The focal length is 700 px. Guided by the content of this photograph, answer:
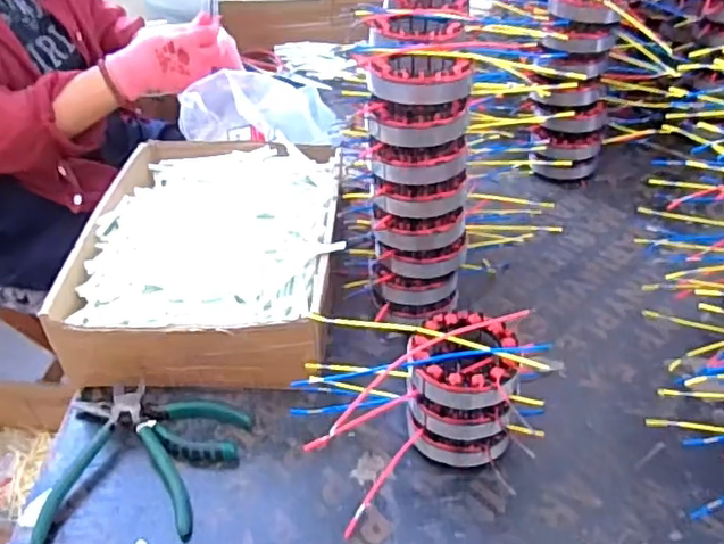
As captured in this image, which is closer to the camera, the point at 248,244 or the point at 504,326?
the point at 504,326

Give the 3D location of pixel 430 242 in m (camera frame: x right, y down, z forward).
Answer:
(0.061, -0.026, 0.627)

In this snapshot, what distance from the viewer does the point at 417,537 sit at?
0.521 metres

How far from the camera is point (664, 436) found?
58.2 centimetres

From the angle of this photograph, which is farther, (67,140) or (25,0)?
(25,0)

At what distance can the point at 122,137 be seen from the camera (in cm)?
114.1

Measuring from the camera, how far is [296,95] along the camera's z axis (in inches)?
32.74

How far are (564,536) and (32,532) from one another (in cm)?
40.0

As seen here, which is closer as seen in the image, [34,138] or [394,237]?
[394,237]

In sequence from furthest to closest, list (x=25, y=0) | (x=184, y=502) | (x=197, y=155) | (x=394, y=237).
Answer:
(x=25, y=0) > (x=197, y=155) > (x=394, y=237) > (x=184, y=502)

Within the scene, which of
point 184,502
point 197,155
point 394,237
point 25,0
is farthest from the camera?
point 25,0

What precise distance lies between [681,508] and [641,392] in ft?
0.386

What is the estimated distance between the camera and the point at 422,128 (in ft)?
1.839

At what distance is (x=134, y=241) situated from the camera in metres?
0.681

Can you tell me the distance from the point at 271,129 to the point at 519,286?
1.147 ft

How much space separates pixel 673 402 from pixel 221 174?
0.529m

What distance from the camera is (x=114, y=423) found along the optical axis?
0.589 metres

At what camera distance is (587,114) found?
0.851m

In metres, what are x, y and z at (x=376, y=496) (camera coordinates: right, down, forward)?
(0.012, 0.175, 0.542)

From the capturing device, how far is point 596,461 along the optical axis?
1.860ft

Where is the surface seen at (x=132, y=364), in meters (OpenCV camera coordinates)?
(-0.205, 0.083, 0.621)

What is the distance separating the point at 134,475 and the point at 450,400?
26.8 cm

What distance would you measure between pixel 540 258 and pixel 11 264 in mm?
772
